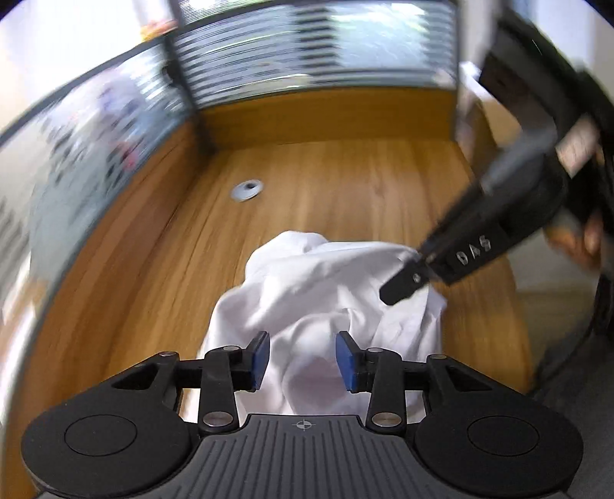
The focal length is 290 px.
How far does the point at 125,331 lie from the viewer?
370 millimetres

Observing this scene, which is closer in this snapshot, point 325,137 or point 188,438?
point 188,438

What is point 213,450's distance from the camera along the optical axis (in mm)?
45

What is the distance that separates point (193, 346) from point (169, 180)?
1.101 ft

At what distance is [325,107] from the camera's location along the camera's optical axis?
1.704ft

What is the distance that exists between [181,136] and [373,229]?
431mm

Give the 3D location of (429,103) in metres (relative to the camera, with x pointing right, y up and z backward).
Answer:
(0.241, 0.313, -0.468)

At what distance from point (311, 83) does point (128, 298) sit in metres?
0.515

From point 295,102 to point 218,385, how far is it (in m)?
0.570

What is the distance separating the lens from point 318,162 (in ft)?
1.764

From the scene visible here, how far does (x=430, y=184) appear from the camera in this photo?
44.7cm

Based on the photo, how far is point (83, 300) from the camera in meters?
0.313

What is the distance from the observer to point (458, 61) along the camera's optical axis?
0.381 metres

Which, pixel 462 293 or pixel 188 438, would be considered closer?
pixel 188 438

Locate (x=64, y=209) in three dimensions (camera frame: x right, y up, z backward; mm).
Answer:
(-337, 72, -285)

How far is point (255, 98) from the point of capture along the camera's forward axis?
51.6 centimetres

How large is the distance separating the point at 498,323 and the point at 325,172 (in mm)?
386

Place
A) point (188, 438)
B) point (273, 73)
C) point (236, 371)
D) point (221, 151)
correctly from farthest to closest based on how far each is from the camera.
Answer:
point (221, 151) > point (273, 73) > point (236, 371) > point (188, 438)

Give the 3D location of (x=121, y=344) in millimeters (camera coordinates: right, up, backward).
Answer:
(-285, -128, -357)

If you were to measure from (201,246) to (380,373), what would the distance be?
0.426m

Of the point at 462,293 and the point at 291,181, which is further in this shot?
the point at 291,181

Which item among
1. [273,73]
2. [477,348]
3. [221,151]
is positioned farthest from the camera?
[221,151]

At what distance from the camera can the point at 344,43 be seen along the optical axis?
0.410 metres
